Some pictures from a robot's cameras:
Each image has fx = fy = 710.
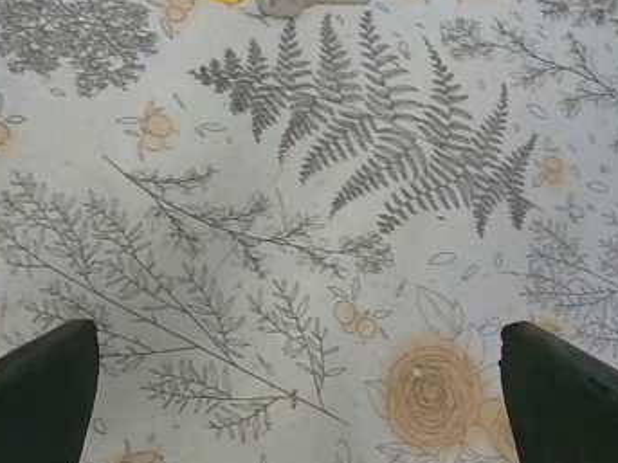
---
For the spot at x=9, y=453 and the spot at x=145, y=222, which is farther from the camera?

the spot at x=145, y=222

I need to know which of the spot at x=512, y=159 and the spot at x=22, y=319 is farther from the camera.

the spot at x=512, y=159

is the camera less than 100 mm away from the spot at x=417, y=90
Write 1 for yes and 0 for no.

0

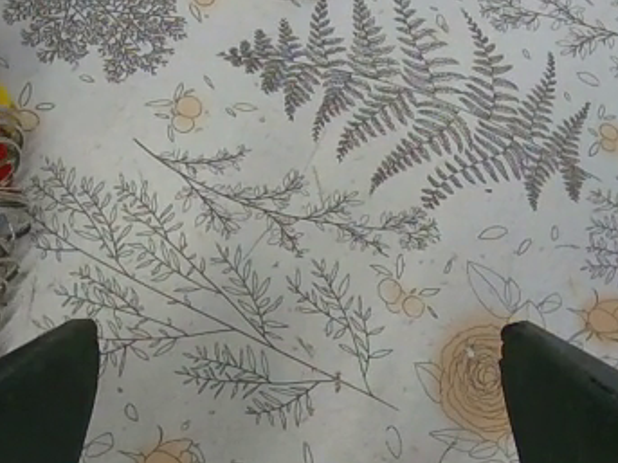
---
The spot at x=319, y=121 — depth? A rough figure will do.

roughly 281 mm

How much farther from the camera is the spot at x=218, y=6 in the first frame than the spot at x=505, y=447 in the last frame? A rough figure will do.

58 mm

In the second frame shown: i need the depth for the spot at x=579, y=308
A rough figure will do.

roughly 270 mm

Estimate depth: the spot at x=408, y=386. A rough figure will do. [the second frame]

roughly 248 mm

